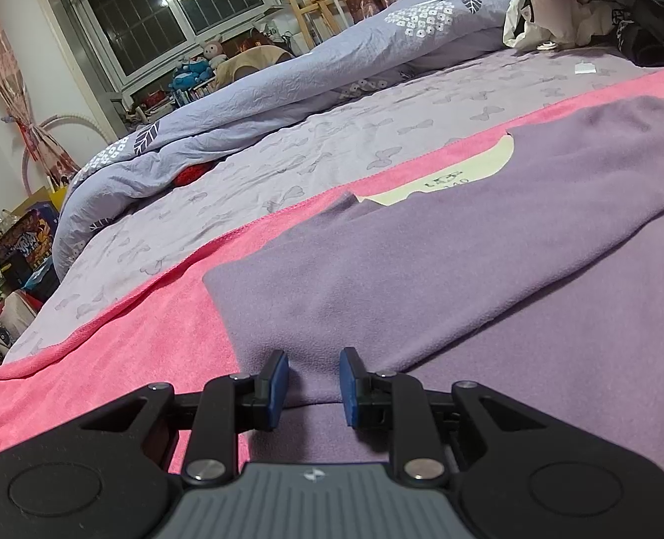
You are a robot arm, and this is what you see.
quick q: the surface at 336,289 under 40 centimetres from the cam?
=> yes
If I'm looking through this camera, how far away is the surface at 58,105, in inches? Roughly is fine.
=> about 66 inches
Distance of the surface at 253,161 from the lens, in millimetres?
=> about 644 millimetres
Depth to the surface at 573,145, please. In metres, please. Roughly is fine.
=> about 0.23 metres
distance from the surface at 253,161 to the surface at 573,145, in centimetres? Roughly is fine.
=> about 54 centimetres
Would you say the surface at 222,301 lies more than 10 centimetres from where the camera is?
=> yes
